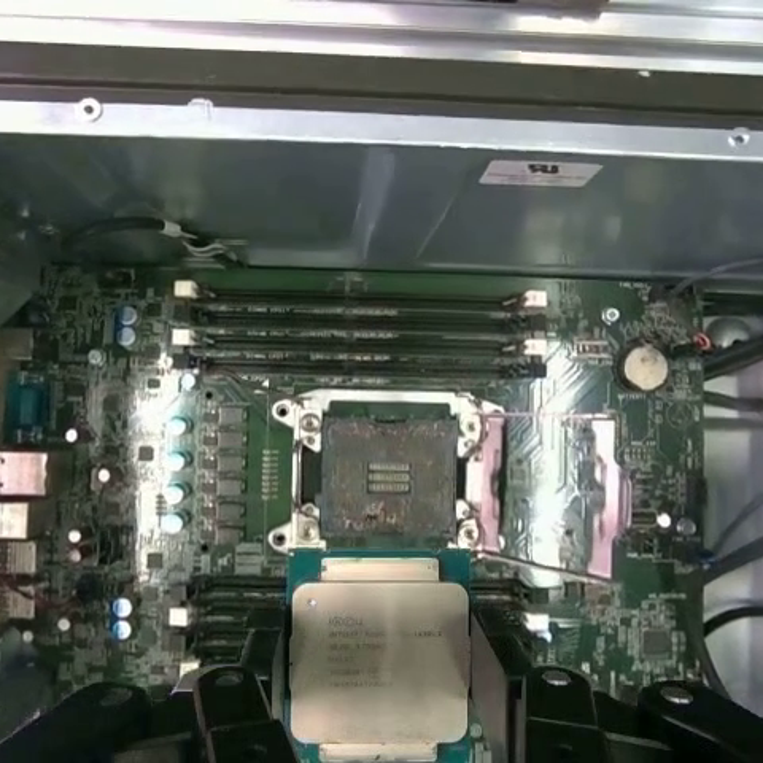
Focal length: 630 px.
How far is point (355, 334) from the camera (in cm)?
28.0
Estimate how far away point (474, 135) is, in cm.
13.3
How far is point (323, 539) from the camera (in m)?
0.275
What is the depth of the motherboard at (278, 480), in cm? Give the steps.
Physical size ≈ 28.2 cm
Opposite edges: (50, 479), (700, 484)
Apparent size = √((700 − 50)² + (484 − 479)²) = 650 px
Distance from the camera = focal length × physical size ÷ apparent size = 630 × 28.2 ÷ 650 = 27.3 cm
